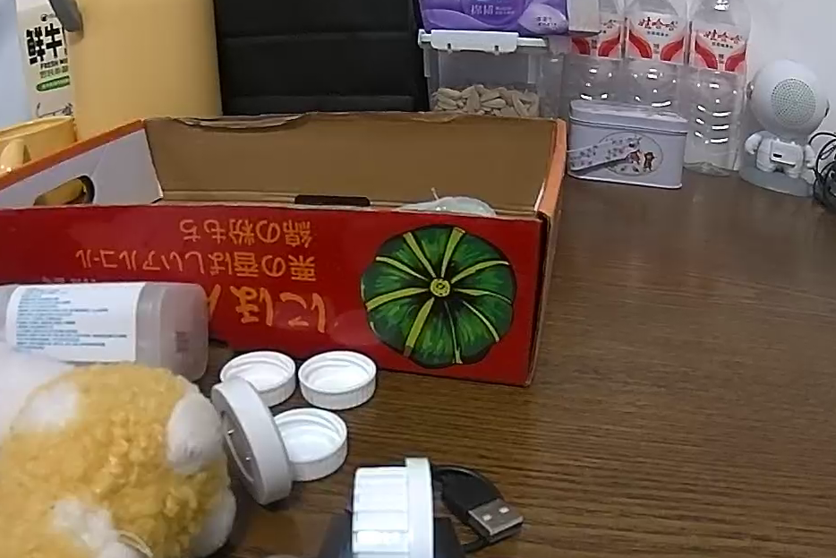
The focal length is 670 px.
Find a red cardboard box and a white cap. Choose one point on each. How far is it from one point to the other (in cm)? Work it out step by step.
Red cardboard box: at (281, 216), depth ≈ 24.9 cm
White cap: at (390, 540), depth ≈ 11.2 cm
Difference in the image plane ≈ 9.9 cm
Depth difference = 24.9 − 11.2 = 13.7 cm
Distance = √(difference in the image plane² + depth difference²) = √(9.9² + 13.7²) = 16.9 cm
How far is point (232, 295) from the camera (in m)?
0.274
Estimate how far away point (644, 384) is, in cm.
26.6
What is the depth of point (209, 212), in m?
0.255
